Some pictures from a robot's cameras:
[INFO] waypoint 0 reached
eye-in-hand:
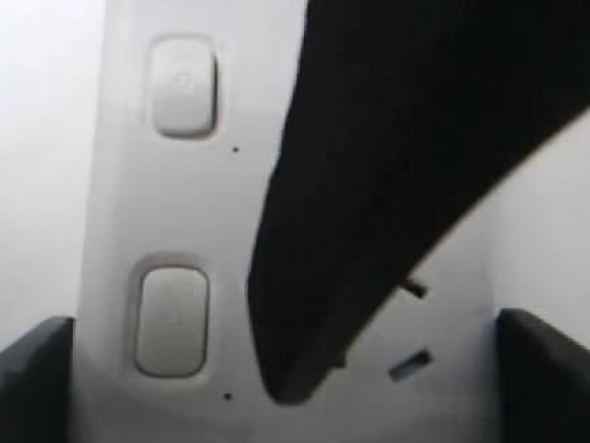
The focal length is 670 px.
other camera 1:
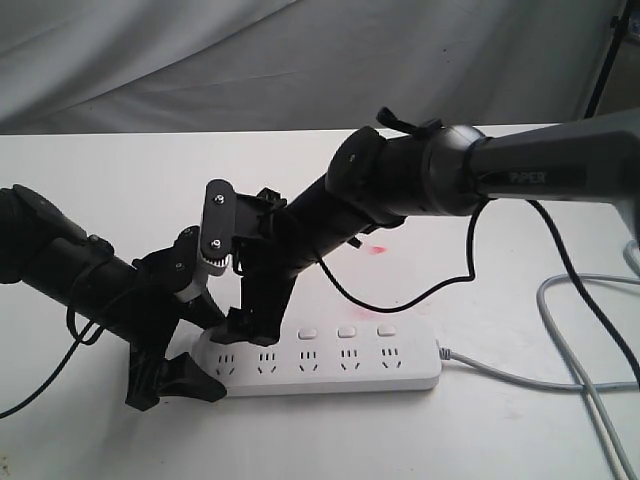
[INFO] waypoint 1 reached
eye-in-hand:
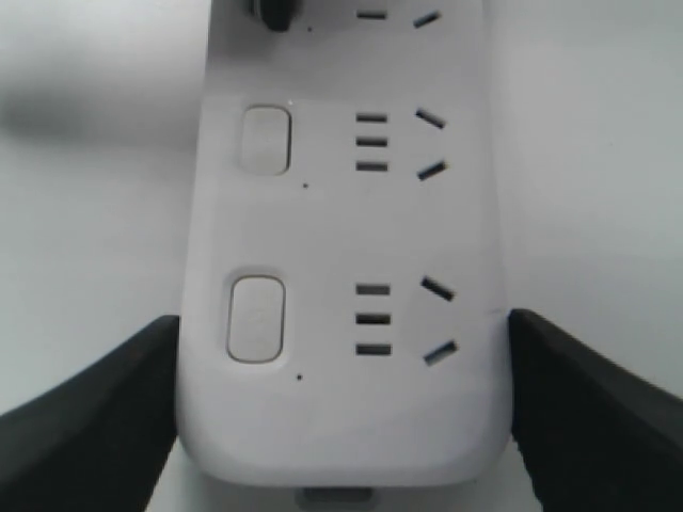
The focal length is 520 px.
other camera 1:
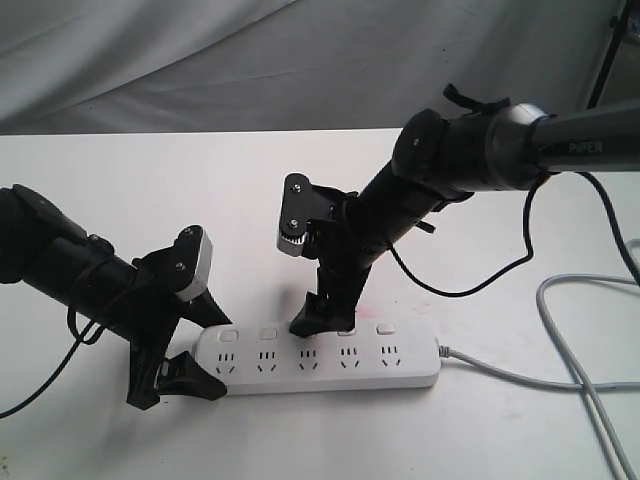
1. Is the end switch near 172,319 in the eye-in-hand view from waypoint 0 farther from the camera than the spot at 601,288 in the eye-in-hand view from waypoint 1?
No
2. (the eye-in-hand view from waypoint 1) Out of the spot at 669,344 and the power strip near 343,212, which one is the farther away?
The spot at 669,344
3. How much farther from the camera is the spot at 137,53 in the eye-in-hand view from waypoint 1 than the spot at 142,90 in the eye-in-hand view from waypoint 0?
39 millimeters
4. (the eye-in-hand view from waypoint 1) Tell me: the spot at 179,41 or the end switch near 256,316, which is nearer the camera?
The end switch near 256,316
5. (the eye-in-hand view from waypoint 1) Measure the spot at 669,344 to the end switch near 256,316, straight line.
111 millimeters
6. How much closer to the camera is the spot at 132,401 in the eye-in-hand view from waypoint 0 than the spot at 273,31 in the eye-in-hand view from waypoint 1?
24 millimeters
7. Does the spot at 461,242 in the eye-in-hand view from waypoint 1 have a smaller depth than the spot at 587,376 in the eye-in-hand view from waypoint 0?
No
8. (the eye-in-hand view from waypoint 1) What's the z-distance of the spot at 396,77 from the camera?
124 millimeters
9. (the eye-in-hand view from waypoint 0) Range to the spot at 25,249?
135 millimeters
